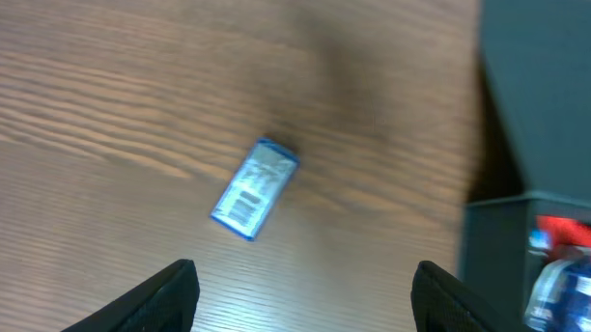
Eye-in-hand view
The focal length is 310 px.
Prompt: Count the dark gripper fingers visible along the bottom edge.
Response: Two dark gripper fingers are visible.

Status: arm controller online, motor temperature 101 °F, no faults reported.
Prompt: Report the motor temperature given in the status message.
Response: 101 °F

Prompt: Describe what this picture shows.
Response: A small, blurry blue-and-white rectangular item lies on a brown wood-grain surface, with a dark green box holding colourful items at the right and two black gripper fingers at the bottom.

Prompt: Guess how far the container at 556,99 is from the lens. Roughly is fine. Say it as you would aloud.
Response: ten inches

Prompt: Farther one, the spot at pixel 547,227 or the spot at pixel 110,89?
Response: the spot at pixel 110,89

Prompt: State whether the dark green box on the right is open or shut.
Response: The dark green box is open.

Prompt: From the camera, how far is the spot at pixel 322,252? Roughly is fine. Say it as you would aloud.
Response: ten inches

